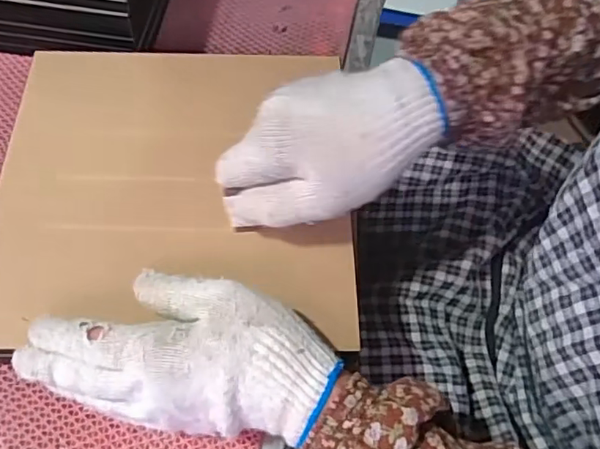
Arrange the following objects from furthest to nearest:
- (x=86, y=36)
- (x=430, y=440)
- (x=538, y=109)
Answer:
(x=86, y=36)
(x=538, y=109)
(x=430, y=440)

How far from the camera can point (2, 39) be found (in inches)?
18.14

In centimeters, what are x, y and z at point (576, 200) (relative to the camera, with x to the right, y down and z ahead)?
(15.3, -1.3, 31.3)

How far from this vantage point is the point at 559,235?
33.5cm

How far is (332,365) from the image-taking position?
0.298m

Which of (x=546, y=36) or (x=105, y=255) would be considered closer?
(x=546, y=36)

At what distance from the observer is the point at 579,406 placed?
0.345m

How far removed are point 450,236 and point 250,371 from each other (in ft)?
0.907

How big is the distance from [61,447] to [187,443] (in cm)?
7.7

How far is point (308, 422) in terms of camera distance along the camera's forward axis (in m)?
0.291

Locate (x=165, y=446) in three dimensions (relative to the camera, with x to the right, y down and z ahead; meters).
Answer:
(-0.083, 0.137, 0.338)

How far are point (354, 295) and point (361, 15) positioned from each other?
0.977 feet

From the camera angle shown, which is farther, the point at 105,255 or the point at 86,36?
the point at 86,36

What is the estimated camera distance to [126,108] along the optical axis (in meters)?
0.412

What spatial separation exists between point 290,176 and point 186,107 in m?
0.134

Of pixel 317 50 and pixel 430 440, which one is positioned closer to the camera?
pixel 430 440

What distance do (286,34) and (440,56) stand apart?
22.7 cm

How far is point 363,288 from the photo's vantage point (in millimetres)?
473

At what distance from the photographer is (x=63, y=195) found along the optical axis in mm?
378

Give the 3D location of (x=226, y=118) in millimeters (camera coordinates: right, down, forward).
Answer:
(-55, -79, 414)

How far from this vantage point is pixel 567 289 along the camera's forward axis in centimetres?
34.3

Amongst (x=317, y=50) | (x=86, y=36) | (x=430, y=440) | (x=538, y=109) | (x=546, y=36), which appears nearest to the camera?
(x=430, y=440)

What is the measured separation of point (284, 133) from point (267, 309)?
9.9 centimetres
